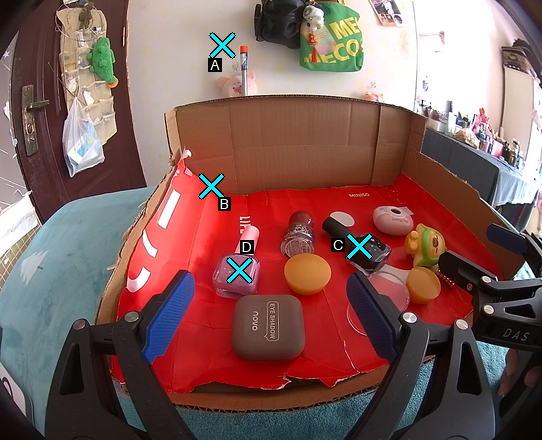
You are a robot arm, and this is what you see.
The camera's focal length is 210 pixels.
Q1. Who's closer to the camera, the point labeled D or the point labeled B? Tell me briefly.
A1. Should be the point labeled D.

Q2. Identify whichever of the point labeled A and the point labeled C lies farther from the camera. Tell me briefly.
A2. The farther one is the point labeled A.

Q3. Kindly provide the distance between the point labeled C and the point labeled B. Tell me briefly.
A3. Around 0.200 m, point to point.

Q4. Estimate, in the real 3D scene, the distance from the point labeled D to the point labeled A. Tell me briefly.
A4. Somewhere around 1.134 m.

